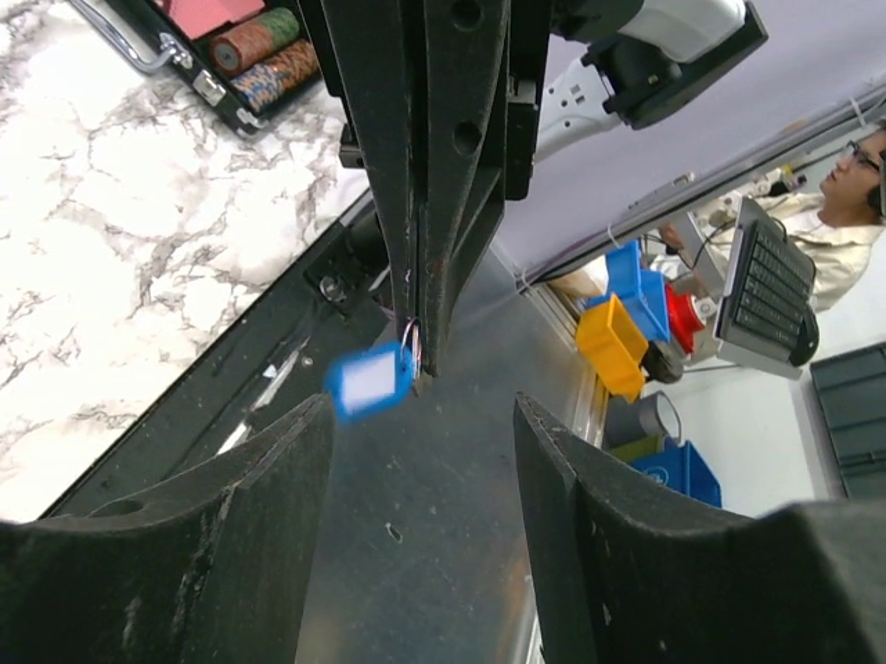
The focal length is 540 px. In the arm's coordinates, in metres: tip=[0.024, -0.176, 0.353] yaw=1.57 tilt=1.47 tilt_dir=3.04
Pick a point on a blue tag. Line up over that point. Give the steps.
Blue tag: at (370, 381)
Spot straight below the gripper: (59, 558)
Gap right in the picture ≈ 0.001 m
Gap up in the picture ≈ 0.018 m
Picture right, in the arm's axes = (cos(yaw), sin(yaw)) = (cos(1.57), sin(1.57)) = (0.001, 1.000)
Picture up, in the arm's axes = (-sin(yaw), cos(yaw)) = (-1.000, 0.001)
Move = gap right * picture right + gap up * picture up = 0.001 * (0.001, 1.000) + 0.018 * (-1.000, 0.001) = (-0.018, 0.001) m
Target = tip + move = (0.024, -0.176) + (-0.018, 0.001) = (0.006, -0.175) m
Distance to move = sqrt((-0.018)^2 + 0.001^2) = 0.018 m
Lined up before moving (within 0.02 m)? 0.018 < 0.02, so yes
